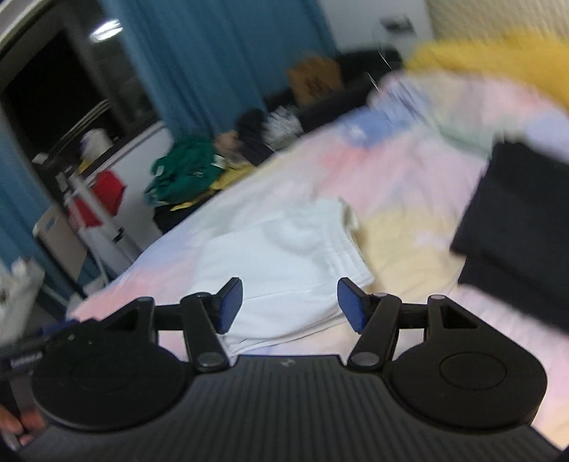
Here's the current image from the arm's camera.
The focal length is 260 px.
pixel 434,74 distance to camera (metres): 0.6
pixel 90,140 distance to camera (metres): 1.5
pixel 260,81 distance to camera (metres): 1.7
